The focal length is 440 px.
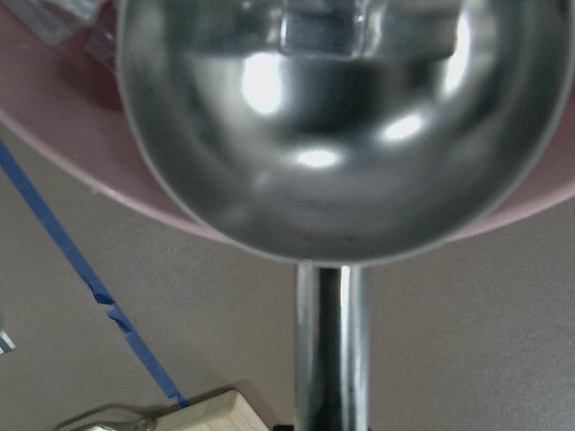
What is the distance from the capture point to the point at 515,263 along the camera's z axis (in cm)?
20.6

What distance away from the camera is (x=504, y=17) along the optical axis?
0.11 m

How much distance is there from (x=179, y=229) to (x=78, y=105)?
106 mm

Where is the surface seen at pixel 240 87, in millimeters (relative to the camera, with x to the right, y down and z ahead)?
(-12, -34, 117)

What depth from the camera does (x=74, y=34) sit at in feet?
0.44

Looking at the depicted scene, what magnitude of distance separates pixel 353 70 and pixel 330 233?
0.04m

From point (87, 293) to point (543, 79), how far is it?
240 millimetres

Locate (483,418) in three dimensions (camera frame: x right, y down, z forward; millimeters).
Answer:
(108, 112, 247)

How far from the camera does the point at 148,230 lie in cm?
22.8

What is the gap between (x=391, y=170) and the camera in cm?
11.0

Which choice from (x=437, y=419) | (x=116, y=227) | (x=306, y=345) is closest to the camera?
(x=306, y=345)

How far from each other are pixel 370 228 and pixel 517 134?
0.137ft

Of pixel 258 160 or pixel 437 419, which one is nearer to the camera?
pixel 258 160

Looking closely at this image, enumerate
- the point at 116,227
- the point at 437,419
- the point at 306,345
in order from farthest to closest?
the point at 437,419
the point at 116,227
the point at 306,345

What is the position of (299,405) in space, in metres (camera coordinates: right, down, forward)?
(0.003, 0.046, 0.109)

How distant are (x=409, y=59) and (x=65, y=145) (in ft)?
0.30

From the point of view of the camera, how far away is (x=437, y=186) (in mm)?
108

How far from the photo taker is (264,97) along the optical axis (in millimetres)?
117

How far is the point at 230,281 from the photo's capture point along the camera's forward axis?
234mm

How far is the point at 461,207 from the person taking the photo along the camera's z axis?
0.349ft

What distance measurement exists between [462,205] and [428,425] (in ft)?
0.64

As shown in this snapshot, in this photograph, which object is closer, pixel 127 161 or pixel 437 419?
pixel 127 161

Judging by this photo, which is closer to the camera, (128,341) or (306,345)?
(306,345)
